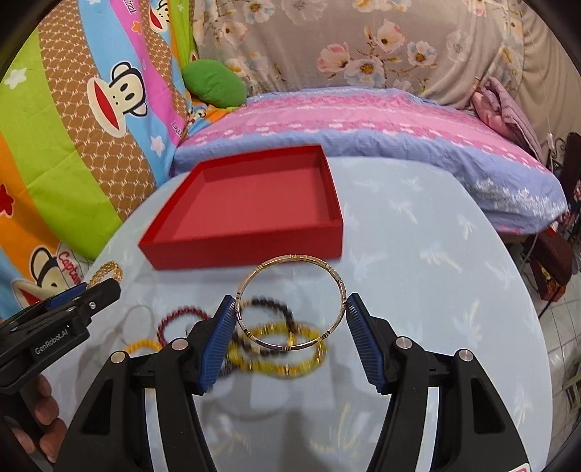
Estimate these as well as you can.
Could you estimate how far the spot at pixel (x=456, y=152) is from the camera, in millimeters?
392 mm.

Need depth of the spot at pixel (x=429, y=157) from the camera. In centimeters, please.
41.6 cm.

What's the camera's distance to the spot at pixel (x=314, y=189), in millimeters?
354 mm.

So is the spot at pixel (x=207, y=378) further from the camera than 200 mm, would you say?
No.

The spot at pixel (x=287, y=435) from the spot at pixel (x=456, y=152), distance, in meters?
0.595 m.

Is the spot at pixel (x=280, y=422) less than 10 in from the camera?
Yes.

